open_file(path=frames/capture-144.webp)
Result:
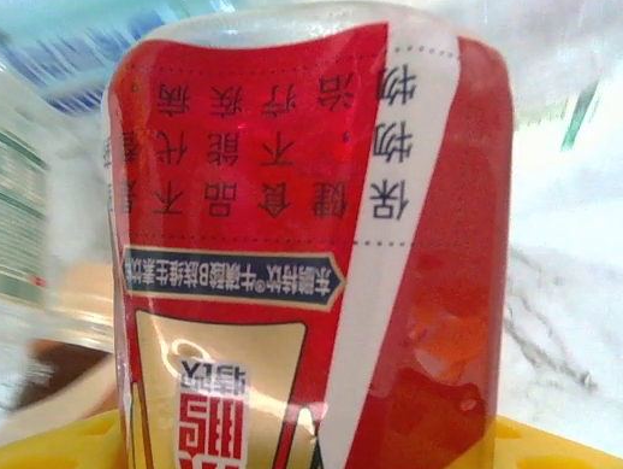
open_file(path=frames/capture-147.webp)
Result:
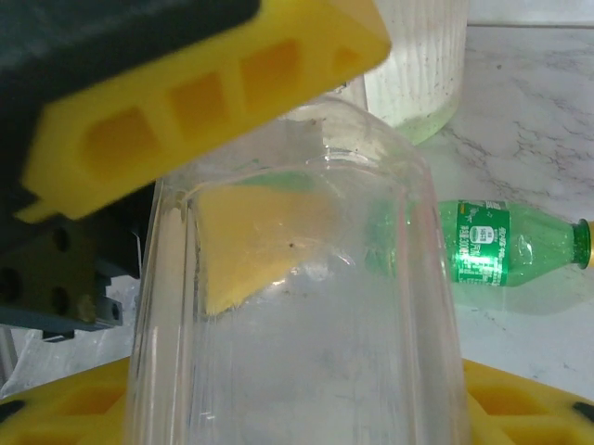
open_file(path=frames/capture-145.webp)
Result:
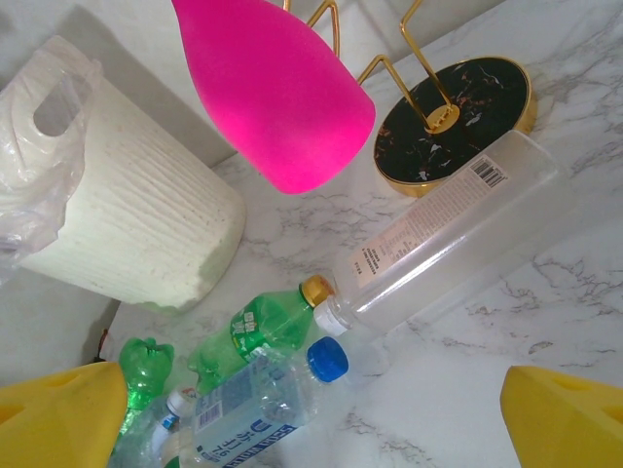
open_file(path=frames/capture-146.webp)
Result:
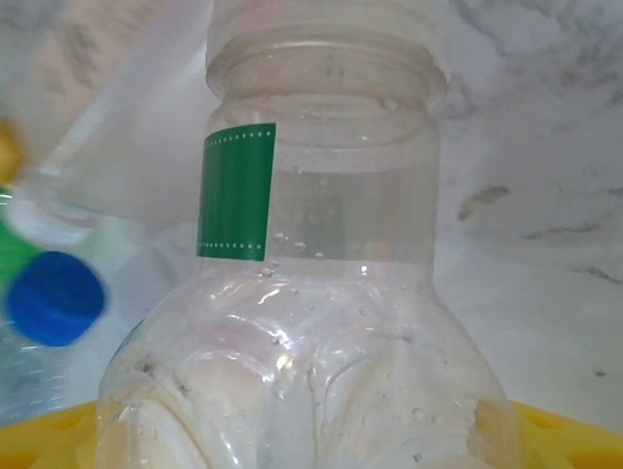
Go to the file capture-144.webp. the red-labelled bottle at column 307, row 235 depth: 53 millimeters.
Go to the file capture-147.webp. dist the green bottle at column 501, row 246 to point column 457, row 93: 228 millimeters.
